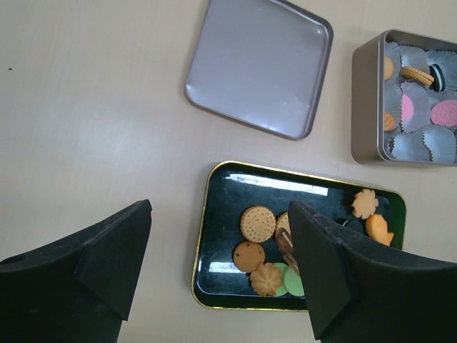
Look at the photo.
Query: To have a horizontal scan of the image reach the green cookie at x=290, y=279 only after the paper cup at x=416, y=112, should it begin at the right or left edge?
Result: right
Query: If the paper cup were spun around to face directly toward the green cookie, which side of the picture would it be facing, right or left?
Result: left
